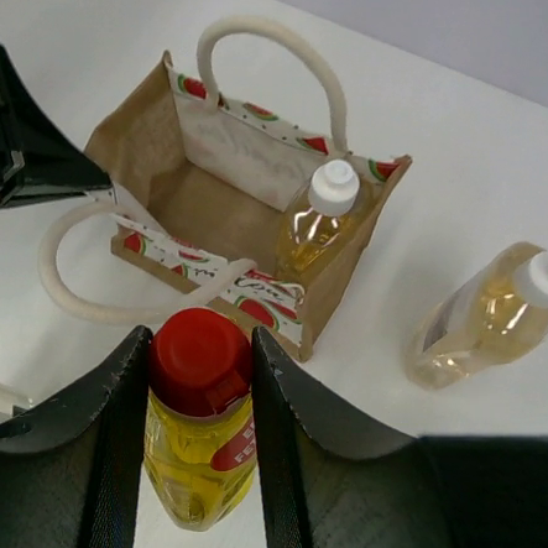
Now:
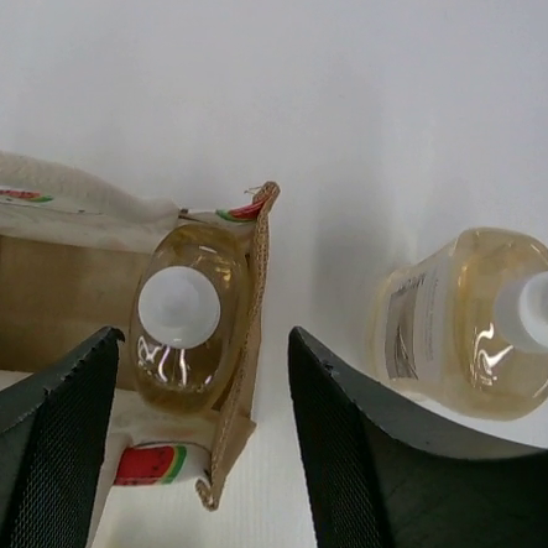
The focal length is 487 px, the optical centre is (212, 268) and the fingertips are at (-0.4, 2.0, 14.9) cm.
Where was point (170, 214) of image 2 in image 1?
[343, 151]
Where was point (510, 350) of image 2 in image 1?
[525, 308]
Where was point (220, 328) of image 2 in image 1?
[345, 216]
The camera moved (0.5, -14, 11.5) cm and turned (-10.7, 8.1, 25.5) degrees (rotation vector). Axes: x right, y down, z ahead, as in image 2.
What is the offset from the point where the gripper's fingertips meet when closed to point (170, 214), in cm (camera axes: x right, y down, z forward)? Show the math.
Match in image 1: (343, 151)
Lens distortion: small
Without the rotation = (343, 151) rotated by (10.7, -8.1, -25.5) degrees = (194, 22)
Parallax in y = 22 - 214 = -192 px
Pixels from centre = 22 - 268 = -246 px
Depth = (focal length * move down - pixels from centre * move ahead) / parallax = (487 * (-14) - (-246) * 11.5) / (-192) = (-6818 - (-2829)) / (-192) = -3989 / (-192) = 20.8 cm
Right of the camera = (x - centre x) * depth / focal length = (170 - 212) * 20.8 / 487 = -1.8 cm
Down from the camera = (y - centre y) * depth / focal length = (214 - 268) * 20.8 / 487 = -2.3 cm
Offset = (right, down, depth) - fingertips = (-1.8, -2.3, 20.8) - (-0.4, 2.0, 14.9) = (-1.4, -4.3, 5.9) cm
Would closing now pinch that exact spot? no
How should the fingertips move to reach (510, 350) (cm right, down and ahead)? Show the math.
Match in image 1: (525, 308)
Lens distortion: small
Without the rotation = (525, 308) rotated by (10.7, -8.1, -25.5) degrees = (412, 102)
Parallax in y = 102 - 350 = -248 px
Pixels from centre = 102 - 268 = -166 px
Depth = (focal length * move down - pixels from centre * move ahead) / parallax = (487 * (-14) - (-166) * 11.5) / (-248) = (-6818 - (-1909)) / (-248) = -4909 / (-248) = 19.8 cm
Right of the camera: about 12.3 cm
Down from the camera: about 3.4 cm
Offset = (right, down, depth) - fingertips = (12.3, 3.4, 19.8) - (-0.4, 2.0, 14.9) = (12.7, 1.4, 4.9) cm
Would closing now pinch that exact spot? no
